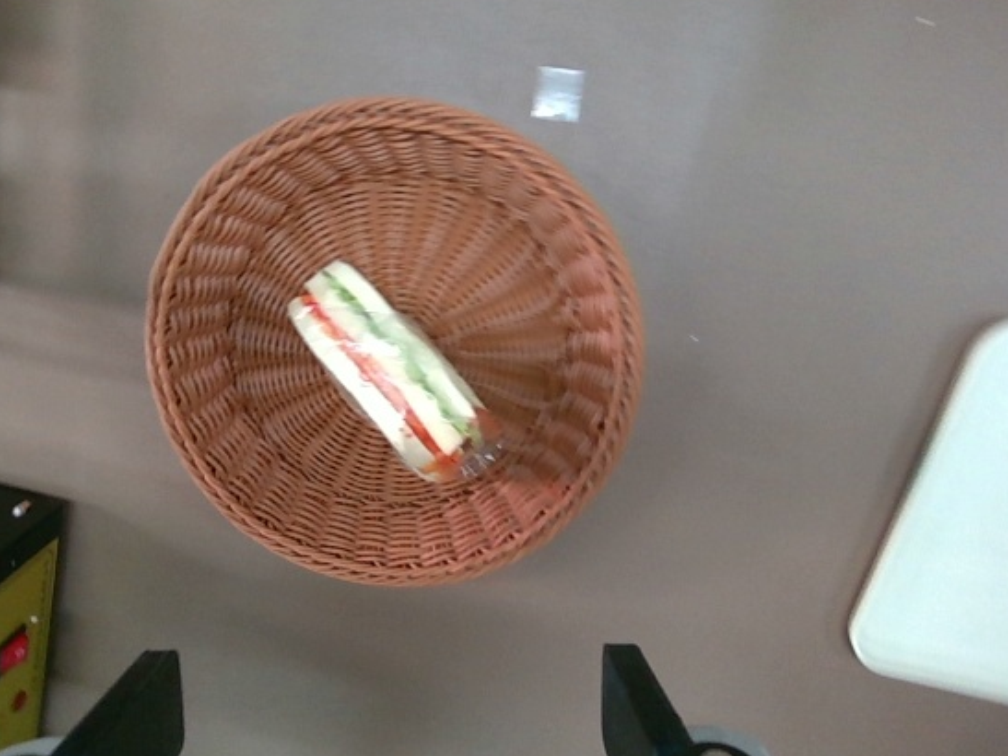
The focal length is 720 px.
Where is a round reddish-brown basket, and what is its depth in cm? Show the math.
Pixel: (468, 227)
Endpoints: (148, 342), (642, 342)
Apparent size = 642 − 148 = 494 px
Actual size ≈ 29.0 cm
Distance = focal length × actual size / apparent size = 720 × 29.0 / 494 = 42.3 cm
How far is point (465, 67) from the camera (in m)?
0.432
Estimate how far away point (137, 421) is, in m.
0.498
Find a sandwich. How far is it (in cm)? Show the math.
Pixel: (375, 353)
Endpoints: (358, 404), (430, 343)
Apparent size = √((430 − 358)² + (404 − 343)²) = 94 px
Actual size ≈ 5.1 cm
Distance = focal length × actual size / apparent size = 720 × 5.1 / 94 = 39.1 cm
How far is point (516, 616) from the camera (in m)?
0.526
